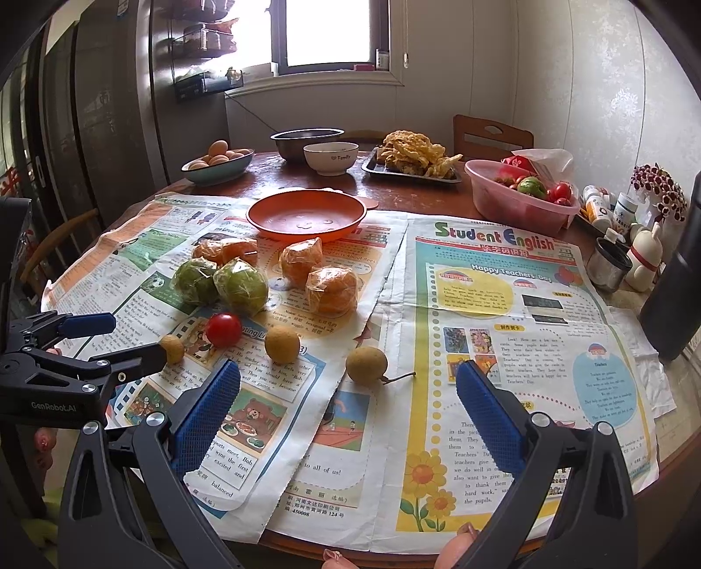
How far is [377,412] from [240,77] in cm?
138.4

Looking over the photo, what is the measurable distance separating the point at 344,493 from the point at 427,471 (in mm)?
50

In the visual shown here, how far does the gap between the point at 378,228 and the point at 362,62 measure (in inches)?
49.90

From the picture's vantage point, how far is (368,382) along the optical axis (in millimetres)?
168

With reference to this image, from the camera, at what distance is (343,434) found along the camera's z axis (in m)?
0.149

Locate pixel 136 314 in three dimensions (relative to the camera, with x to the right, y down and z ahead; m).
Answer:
(-0.224, 0.027, 0.220)

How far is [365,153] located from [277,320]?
2.096ft

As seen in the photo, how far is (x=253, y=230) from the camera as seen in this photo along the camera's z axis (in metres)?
0.338

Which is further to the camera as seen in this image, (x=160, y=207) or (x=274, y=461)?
(x=160, y=207)

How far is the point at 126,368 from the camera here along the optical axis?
10.3 centimetres

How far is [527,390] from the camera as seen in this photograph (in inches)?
6.33

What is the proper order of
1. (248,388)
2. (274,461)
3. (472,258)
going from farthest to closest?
(472,258) > (248,388) > (274,461)

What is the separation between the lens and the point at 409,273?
0.268 metres

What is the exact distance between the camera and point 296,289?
252 millimetres

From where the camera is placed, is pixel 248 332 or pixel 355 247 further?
pixel 355 247

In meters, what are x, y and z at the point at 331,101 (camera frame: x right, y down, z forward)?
(-0.078, -0.932, 1.098)

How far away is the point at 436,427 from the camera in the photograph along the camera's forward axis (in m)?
0.149

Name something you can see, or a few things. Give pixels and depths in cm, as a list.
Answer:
- stemmed longan (366,366): 16.5 cm
